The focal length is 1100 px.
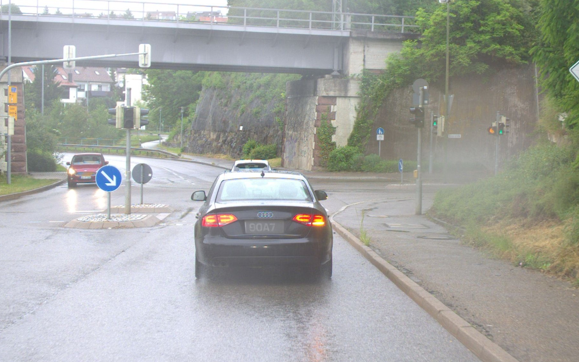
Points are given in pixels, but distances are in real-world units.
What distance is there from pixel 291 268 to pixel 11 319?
3.60 meters

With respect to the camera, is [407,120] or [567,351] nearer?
[567,351]

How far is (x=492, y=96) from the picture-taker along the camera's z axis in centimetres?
6052

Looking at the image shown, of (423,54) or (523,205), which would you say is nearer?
(523,205)

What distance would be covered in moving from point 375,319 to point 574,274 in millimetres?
4638

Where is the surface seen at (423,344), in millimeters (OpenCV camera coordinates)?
(1155, 1399, 9480)

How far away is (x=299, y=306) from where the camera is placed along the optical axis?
42.0ft

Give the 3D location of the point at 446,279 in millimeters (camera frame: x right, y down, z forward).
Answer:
(1982, 1233, 13895)

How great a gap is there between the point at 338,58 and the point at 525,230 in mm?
46231

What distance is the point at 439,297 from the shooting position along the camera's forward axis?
39.1ft

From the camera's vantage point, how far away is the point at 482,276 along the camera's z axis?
1438 centimetres

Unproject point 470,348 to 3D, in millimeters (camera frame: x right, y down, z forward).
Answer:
(1501, 1376, 9128)

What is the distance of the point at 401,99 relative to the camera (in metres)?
63.2

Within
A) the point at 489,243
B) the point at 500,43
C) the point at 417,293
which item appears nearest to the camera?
the point at 417,293

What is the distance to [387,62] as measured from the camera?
6457cm

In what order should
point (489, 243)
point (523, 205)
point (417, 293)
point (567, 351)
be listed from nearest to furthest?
1. point (567, 351)
2. point (417, 293)
3. point (489, 243)
4. point (523, 205)

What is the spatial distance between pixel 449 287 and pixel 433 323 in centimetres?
248

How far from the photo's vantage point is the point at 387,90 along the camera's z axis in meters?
63.7

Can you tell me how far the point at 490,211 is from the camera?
22165 mm

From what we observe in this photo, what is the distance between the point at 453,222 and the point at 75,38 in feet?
134

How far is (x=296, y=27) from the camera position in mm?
72684

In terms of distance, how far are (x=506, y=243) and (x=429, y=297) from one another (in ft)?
19.2

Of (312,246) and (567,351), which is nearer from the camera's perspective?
(567,351)
